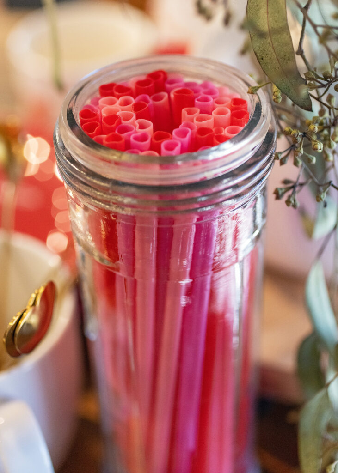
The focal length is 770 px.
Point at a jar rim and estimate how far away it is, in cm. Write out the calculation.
Pixel: (162, 164)
Edge pixels: (56, 132), (270, 118)
Span in pixels = √((270 - 56)² + (132 - 118)²) = 214 px
True span ≈ 7.6 cm
Depth = focal length · true span / span in pixels = 770 · 7.6 / 214 = 27.3 cm
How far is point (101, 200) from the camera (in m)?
0.27
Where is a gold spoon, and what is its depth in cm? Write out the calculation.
Pixel: (31, 321)
Edge pixels: (11, 355), (53, 282)
Span in pixels = √((53 - 11)² + (355 - 282)²) = 84 px
True span ≈ 3.4 cm
Depth = focal length · true span / span in pixels = 770 · 3.4 / 84 = 31.2 cm
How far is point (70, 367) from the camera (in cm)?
35.6
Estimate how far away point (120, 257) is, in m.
0.29
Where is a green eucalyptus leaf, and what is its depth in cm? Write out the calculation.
Pixel: (320, 307)
Edge pixels: (313, 264), (332, 353)
Span in pixels = √((332 - 313)² + (353 - 264)²) = 91 px
True span ≈ 3.9 cm
Depth = focal length · true span / span in pixels = 770 · 3.9 / 91 = 33.0 cm
